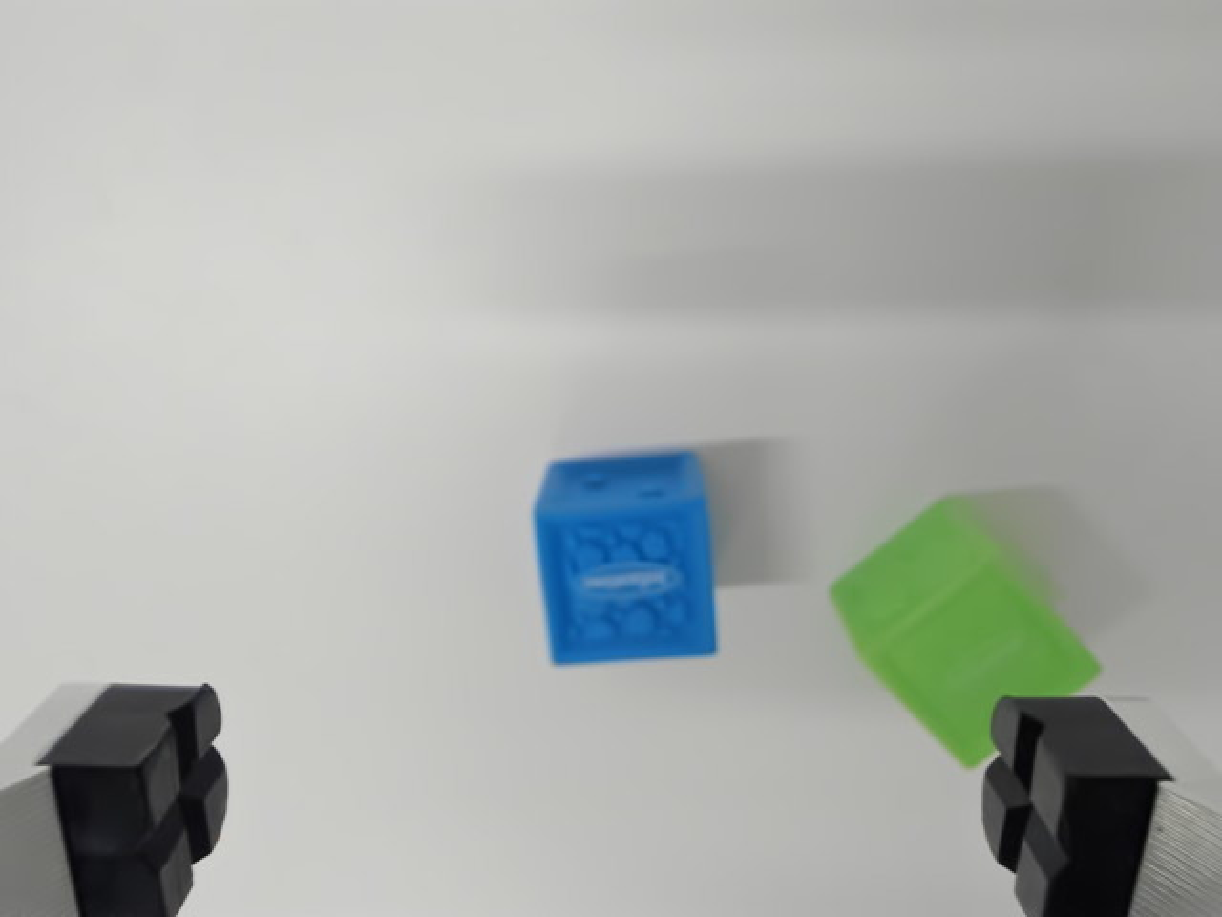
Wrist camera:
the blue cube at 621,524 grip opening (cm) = 5.2
